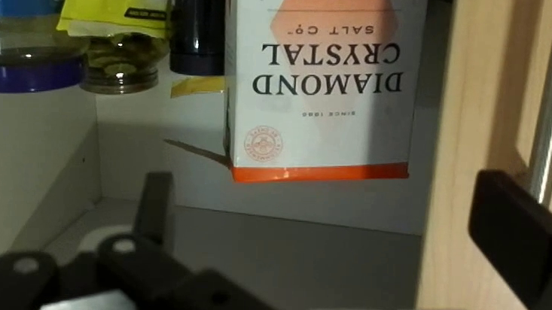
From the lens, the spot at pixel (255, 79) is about 14.6 inches away.
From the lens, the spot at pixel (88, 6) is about 15.6 inches away.
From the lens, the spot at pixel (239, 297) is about 3.6 inches away.
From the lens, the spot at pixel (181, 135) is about 26.6 inches away.
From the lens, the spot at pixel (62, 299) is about 4.2 inches away.
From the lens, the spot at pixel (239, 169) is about 15.1 inches away.
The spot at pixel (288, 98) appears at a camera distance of 14.7 inches.
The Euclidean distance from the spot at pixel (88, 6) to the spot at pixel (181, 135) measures 11.5 inches.
